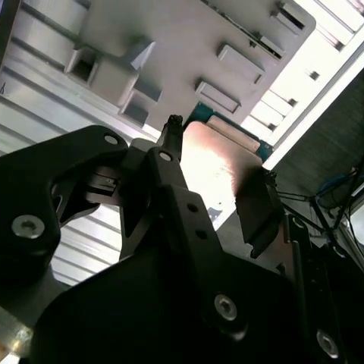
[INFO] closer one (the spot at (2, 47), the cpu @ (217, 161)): cpu @ (217, 161)
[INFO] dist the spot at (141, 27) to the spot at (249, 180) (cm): 26.2
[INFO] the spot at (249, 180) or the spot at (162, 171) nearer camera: spot at (162, 171)
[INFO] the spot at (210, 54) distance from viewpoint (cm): 34.4
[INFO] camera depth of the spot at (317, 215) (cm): 123.8
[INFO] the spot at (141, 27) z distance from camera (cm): 33.4
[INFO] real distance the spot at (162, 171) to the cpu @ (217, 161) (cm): 5.3
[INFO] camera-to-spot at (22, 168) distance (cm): 7.8
